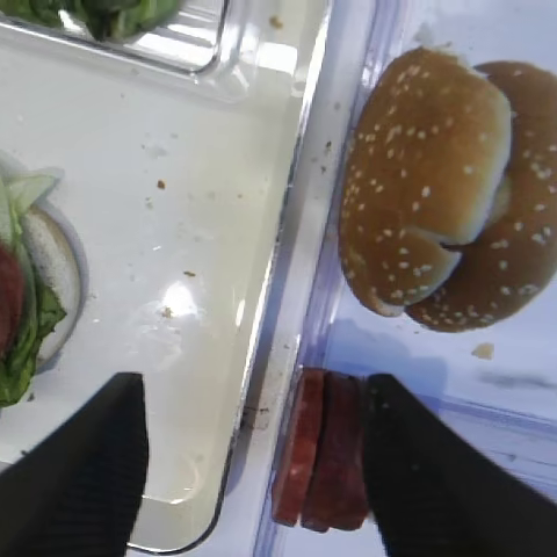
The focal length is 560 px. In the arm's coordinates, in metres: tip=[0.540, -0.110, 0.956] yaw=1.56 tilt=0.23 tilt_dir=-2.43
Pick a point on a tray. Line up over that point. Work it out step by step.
Tray: at (176, 258)
Going straight down, the gripper lands at: (300, 256)
Error right in the picture ≈ -0.056 m
Error up in the picture ≈ -0.002 m
Picture right, in the arm's axes = (cos(yaw), sin(yaw)) = (cos(1.56), sin(1.56)) = (0.011, 1.000)
Picture up, in the arm's axes = (-sin(yaw), cos(yaw)) = (-1.000, 0.011)
Move = error right × picture right + error up × picture up = -0.056 × (0.011, 1.000) + (-0.002) × (-1.000, 0.011) = (0.001, -0.056) m
Target = tip + move = (0.540, -0.110) + (0.001, -0.056) = (0.541, -0.166) m
Length of the move = √(0.001² + (-0.056)²) = 0.056 m
Lined up before the move (within 0.02 m)? 0.056 ≥ 0.02, so no
